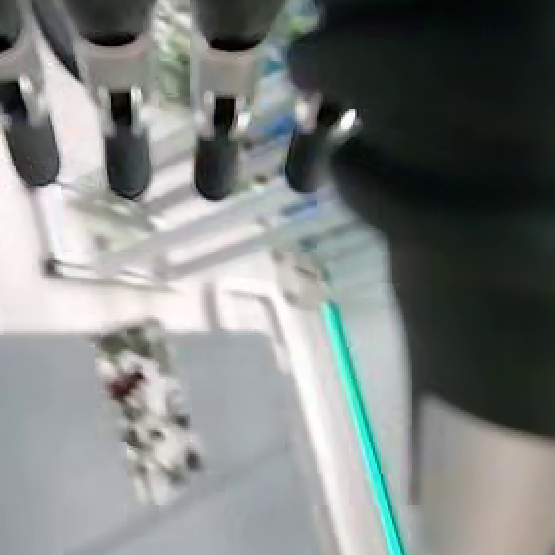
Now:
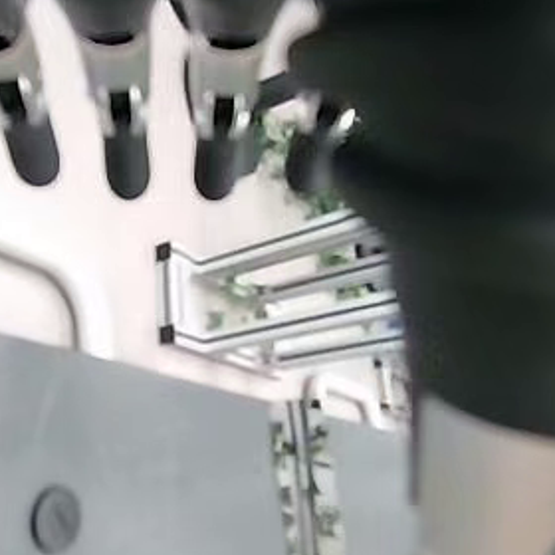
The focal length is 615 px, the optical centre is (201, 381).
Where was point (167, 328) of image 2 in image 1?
[50, 259]
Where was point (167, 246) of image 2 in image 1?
hidden
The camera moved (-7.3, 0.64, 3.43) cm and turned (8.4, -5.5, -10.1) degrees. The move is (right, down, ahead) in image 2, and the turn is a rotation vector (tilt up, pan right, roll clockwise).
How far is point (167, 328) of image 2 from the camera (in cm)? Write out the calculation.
Same point in image 1: (50, 259)
Lens distortion: small
Without the rotation = (50, 259) rotated by (-8.4, 5.5, 10.1) degrees = (128, 333)
Parallax in x = 128 - 167 = -39 px
Pixels from centre = 128 - 201 = -73 px
Depth = (focal length * move right - pixels from centre * move ahead) / parallax = (615 * (-7.3) - (-73) * 3.43) / (-39) = (-4489.5 - (-250.39)) / (-39) = -4239.11 / (-39) = 108.7 cm
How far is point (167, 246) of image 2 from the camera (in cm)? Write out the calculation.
Same point in image 1: hidden, so can't triangulate
Estimated depth ~ 110.3 cm
